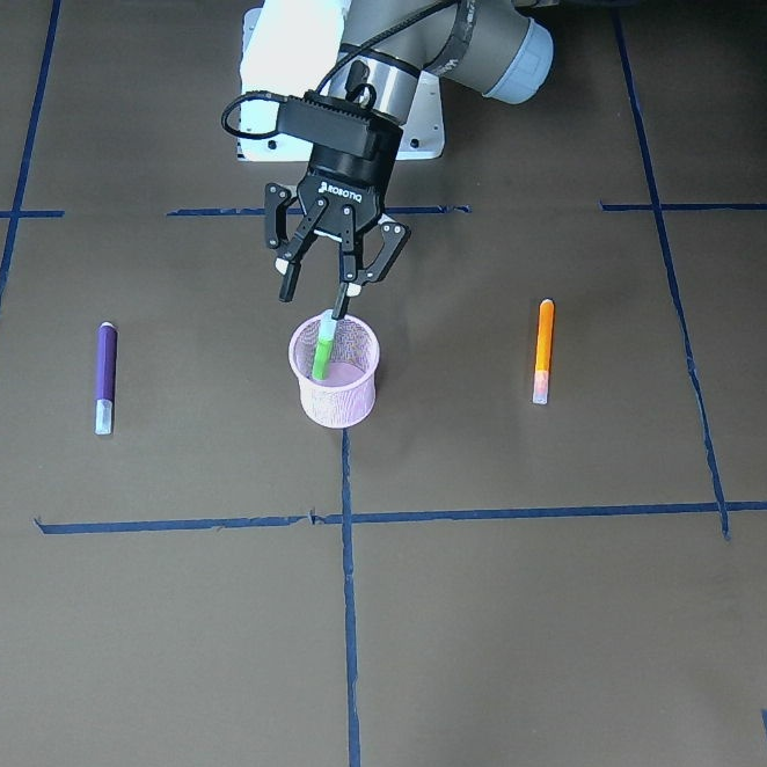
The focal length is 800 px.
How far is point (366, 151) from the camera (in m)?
0.696
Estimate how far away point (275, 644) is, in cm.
77.8
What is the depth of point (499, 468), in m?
0.861
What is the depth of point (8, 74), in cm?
106.3
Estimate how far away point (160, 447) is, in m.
0.854
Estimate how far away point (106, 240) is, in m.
0.963
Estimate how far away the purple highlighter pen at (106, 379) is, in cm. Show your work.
Opposite edges: (106, 322), (106, 436)
Physical span ≈ 13.3 cm
Apparent span = 436 - 322 = 114 px
Distance from the camera = focal length × physical span / apparent span = 800 × 13.3 / 114 = 93.3 cm
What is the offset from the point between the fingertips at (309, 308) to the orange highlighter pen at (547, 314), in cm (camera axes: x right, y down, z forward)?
25.8, -1.8, 17.4
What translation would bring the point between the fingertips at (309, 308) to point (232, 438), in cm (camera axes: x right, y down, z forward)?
-9.6, 12.6, 10.5
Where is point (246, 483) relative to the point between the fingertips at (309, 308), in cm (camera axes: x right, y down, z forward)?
-7.7, 17.3, 8.2
